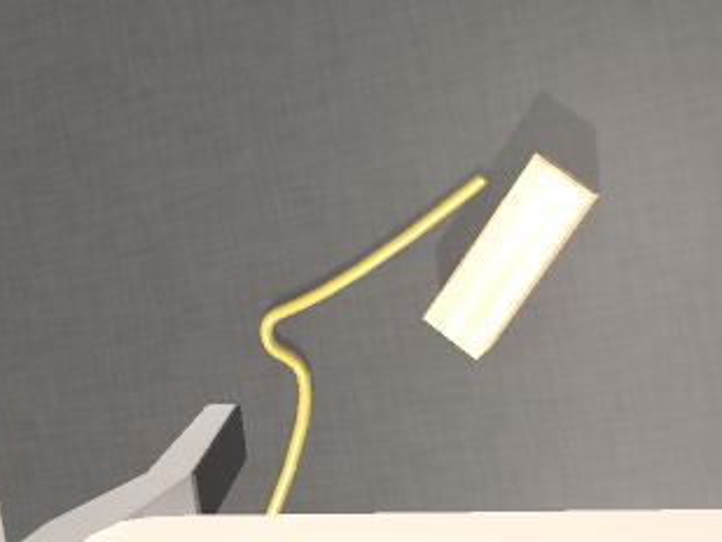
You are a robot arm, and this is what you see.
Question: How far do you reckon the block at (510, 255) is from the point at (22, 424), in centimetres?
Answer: 24.8 cm.

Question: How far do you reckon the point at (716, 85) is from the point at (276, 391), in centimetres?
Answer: 20.7 cm.

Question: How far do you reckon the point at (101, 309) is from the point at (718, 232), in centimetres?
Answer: 25.9 cm.

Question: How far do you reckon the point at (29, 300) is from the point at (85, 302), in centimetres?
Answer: 3.0 cm.

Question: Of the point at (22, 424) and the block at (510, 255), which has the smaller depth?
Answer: The block at (510, 255).

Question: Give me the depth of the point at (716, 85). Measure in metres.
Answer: 0.219 m.

